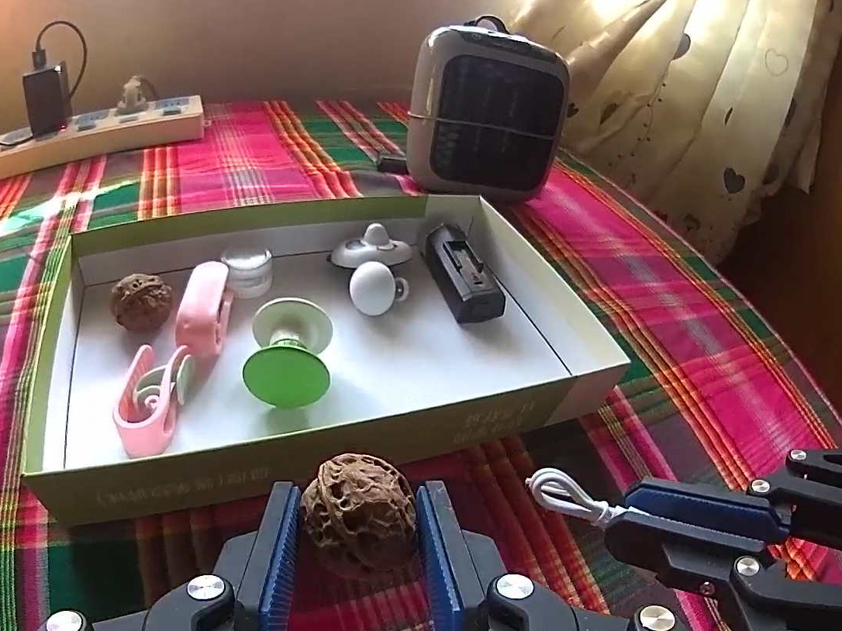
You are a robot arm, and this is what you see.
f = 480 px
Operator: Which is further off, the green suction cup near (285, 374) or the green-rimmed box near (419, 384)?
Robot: the green-rimmed box
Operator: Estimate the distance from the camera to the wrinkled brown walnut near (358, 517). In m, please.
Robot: 0.104 metres
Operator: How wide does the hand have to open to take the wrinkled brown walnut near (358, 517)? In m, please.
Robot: 0.027 metres
